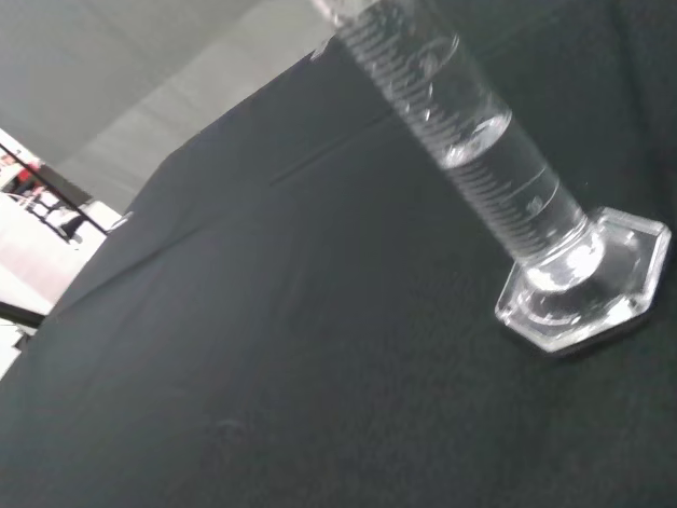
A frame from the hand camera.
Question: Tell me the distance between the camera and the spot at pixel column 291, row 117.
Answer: Approximately 67.0 cm

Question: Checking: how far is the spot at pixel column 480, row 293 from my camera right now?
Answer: Approximately 27.0 cm

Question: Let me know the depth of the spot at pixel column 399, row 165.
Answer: Approximately 41.2 cm

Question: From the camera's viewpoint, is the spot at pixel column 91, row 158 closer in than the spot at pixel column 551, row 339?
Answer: No

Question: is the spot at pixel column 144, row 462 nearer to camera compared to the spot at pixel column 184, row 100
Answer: Yes

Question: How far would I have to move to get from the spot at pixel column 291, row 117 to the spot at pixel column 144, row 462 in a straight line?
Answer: Approximately 40.3 cm

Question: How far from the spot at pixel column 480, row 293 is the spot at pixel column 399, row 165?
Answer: Approximately 16.1 cm

